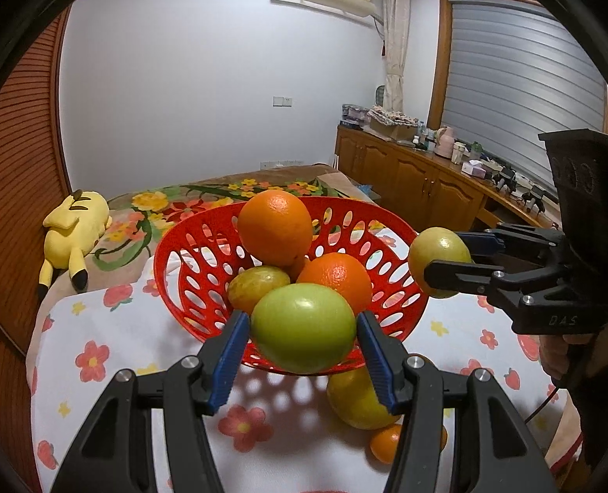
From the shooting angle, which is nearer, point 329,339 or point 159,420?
point 329,339

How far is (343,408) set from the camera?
145 mm

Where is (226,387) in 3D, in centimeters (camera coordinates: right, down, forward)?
(-2.9, 5.3, 7.6)

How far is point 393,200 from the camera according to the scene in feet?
5.578

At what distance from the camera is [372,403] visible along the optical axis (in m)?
0.136

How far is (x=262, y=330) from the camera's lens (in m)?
0.105

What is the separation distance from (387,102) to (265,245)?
210.1cm

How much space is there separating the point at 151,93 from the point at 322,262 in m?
1.928

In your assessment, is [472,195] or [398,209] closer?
[472,195]

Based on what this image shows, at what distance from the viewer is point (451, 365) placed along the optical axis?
0.211 metres

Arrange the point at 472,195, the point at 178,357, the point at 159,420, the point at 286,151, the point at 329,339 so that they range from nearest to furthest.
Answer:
the point at 329,339, the point at 159,420, the point at 178,357, the point at 472,195, the point at 286,151

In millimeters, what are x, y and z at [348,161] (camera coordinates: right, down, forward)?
(407, -785, 2091)

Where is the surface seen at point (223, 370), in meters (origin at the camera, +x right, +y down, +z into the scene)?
(-0.030, 0.046, 0.076)

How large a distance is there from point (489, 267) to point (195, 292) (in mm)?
227

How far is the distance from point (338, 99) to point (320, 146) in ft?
1.668

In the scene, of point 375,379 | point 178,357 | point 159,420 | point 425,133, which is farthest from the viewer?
point 425,133

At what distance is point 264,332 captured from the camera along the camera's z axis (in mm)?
104

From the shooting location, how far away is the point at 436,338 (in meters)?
0.244

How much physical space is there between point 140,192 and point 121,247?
0.500m

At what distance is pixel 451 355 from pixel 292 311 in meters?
0.237

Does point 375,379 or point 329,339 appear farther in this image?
point 329,339

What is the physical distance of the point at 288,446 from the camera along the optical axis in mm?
143

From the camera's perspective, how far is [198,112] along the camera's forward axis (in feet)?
5.003
